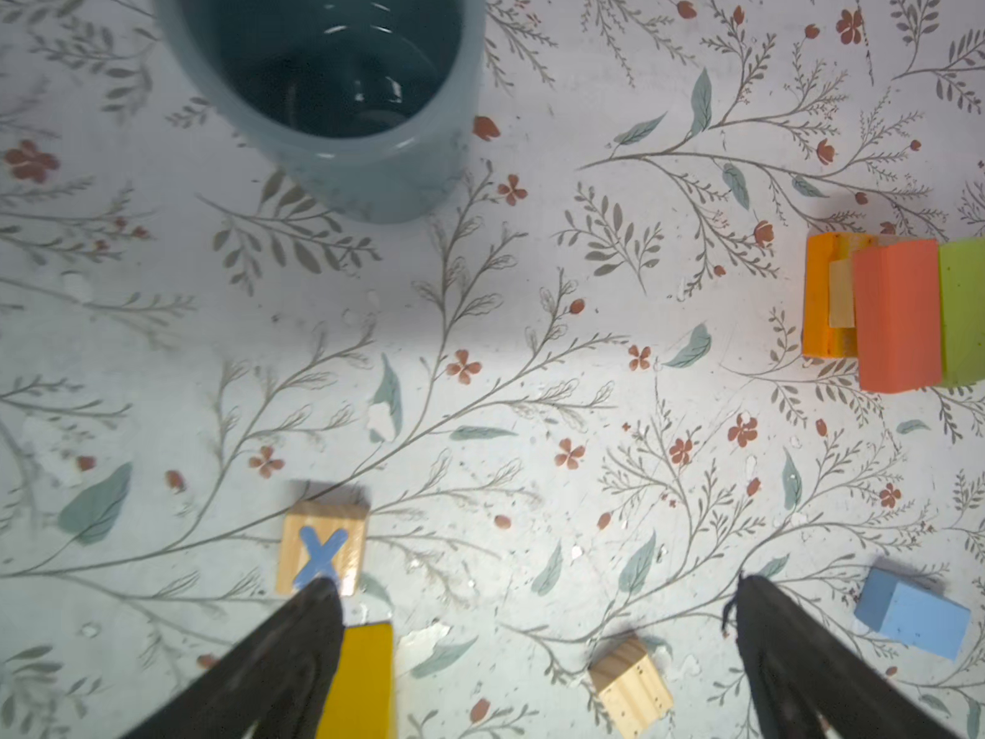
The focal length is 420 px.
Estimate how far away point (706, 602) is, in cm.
22.0
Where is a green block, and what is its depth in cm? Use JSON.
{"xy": [966, 255], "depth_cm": 18.4}
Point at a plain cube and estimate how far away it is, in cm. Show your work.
Location: (912, 616)
Opposite edges: (901, 642), (924, 589)
Span in the image = sqrt((924 - 901)^2 + (642 - 589)^2) = 58 px
Physical span ≈ 3.0 cm
Distance from the camera = focal length * physical span / span in the image = 420 * 3.0 / 58 = 21.7 cm
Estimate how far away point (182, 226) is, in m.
0.161
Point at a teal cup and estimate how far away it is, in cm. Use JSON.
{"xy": [340, 77], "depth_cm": 16.3}
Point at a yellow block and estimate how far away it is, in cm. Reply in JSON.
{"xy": [361, 711], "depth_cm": 16.6}
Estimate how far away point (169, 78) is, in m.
0.158
